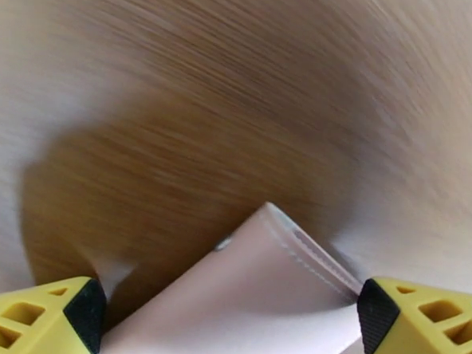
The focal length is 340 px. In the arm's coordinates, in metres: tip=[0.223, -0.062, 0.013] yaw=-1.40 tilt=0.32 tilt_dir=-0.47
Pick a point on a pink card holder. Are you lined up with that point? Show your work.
Pink card holder: pixel (267, 297)
Where the gripper would land: (243, 294)
Gap right in the picture ≈ 0.003 m
Gap up in the picture ≈ 0.008 m
Picture right, in the arm's axes = (cos(yaw), sin(yaw)) = (cos(-1.40), sin(-1.40)) = (0.170, -0.985)
Picture up, in the arm's axes = (-sin(yaw), cos(yaw)) = (0.985, 0.170)
Move = gap right × picture right + gap up × picture up = 0.003 × (0.170, -0.985) + 0.008 × (0.985, 0.170) = (0.008, -0.002) m
Goal = tip + move = (0.223, -0.062) + (0.008, -0.002) = (0.231, -0.064) m
Distance to move = √(0.008² + (-0.002)²) = 0.008 m
Lined up (within 0.02 m)? 0.008 < 0.02, so yes
